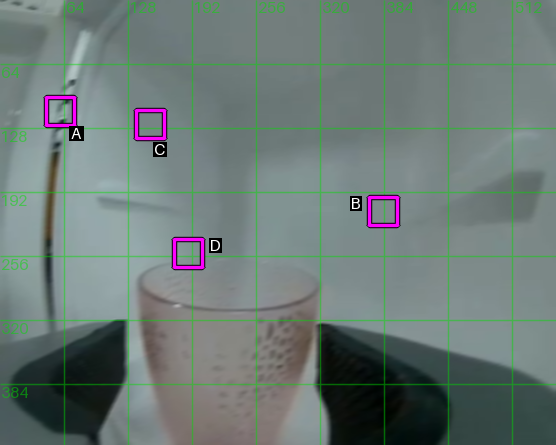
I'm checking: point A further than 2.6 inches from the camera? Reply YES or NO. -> YES
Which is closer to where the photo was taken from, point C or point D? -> Point C
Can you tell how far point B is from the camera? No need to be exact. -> About 8 inches
